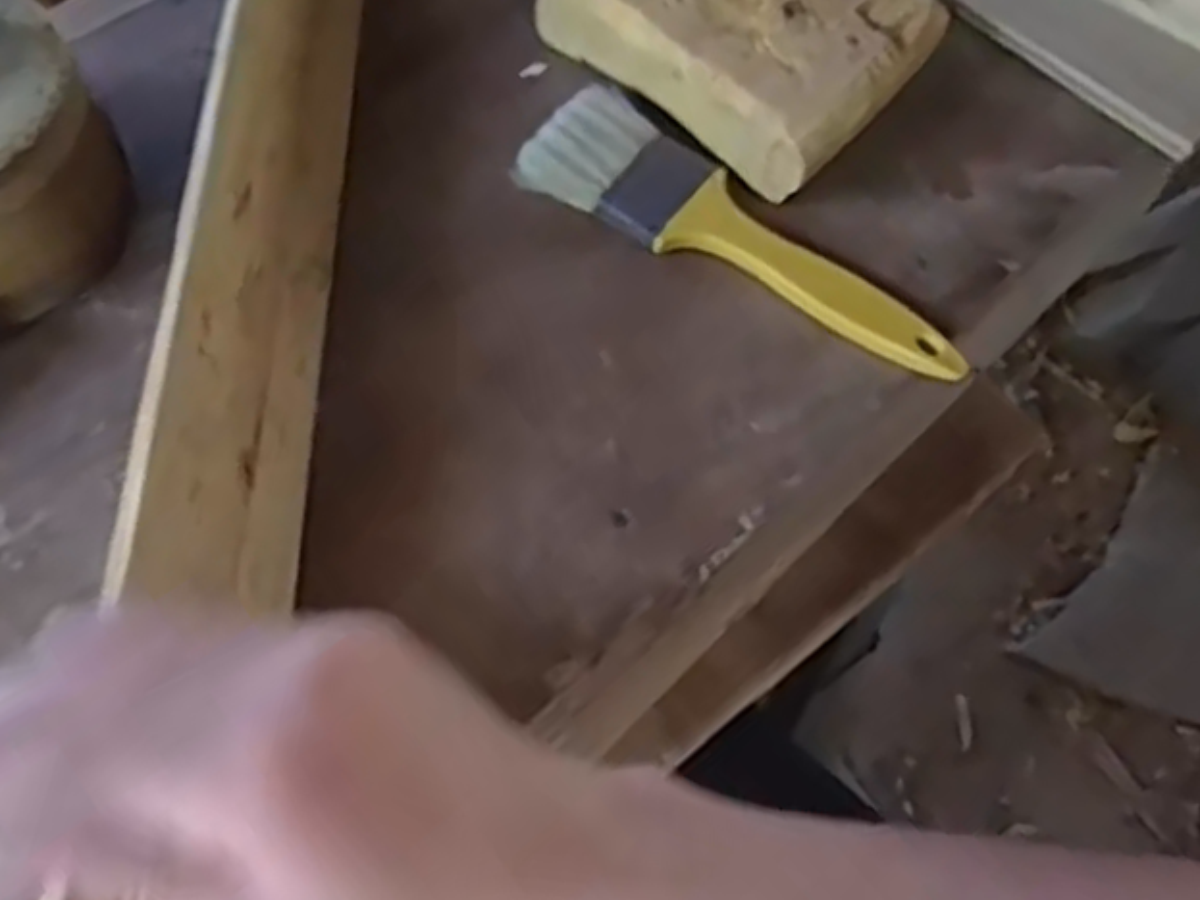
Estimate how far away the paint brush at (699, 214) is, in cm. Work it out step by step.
Edges: (524, 141), (967, 364)
Real span across the view ~ 18.1 cm
Span in pixels = sqrt((967 - 524)**2 + (364 - 141)**2) = 496 px
Focal length ~ 1250 px
Distance = focal length * real span / span in pixels = 1250 * 18.1 / 496 = 45.6 cm
